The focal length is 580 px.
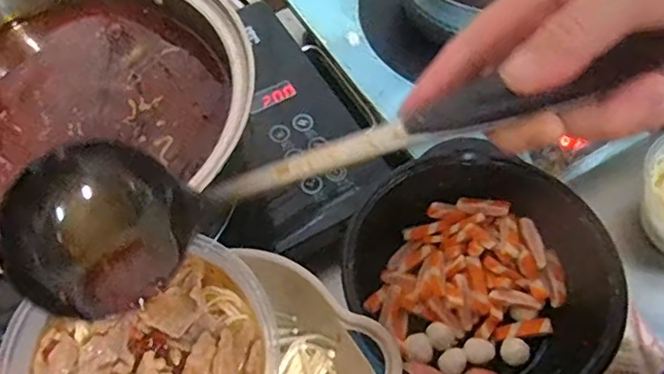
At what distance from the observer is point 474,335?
0.47 metres

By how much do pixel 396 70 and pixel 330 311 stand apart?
298 mm

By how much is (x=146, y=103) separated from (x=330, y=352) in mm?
243

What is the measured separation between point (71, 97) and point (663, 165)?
546mm

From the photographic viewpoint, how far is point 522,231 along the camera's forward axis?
0.48 meters

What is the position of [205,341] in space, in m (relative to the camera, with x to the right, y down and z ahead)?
(-0.068, 0.083, 0.311)

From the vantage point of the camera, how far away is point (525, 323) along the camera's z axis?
18.28 inches

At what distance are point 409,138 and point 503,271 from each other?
251mm

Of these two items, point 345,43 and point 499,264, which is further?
point 345,43

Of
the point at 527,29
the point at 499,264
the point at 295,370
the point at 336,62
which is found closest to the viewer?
the point at 527,29

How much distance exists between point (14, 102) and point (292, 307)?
0.919 feet

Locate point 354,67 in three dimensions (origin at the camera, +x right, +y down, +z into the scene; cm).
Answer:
(2.4, -12.5, 61.0)

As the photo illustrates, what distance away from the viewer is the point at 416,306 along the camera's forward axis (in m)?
0.47

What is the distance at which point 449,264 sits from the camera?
482 millimetres

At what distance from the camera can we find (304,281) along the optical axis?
405 mm

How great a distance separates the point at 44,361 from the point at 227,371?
4.02 inches

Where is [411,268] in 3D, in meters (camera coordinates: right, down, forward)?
(0.065, 0.068, 0.488)

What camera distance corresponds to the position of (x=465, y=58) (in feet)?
0.83

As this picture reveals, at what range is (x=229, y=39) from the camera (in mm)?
442

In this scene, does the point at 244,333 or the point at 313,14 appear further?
the point at 313,14

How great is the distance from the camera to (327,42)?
2.047 ft

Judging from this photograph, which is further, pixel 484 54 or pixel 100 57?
pixel 100 57

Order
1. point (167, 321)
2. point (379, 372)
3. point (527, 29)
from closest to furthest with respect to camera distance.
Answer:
point (527, 29) < point (167, 321) < point (379, 372)
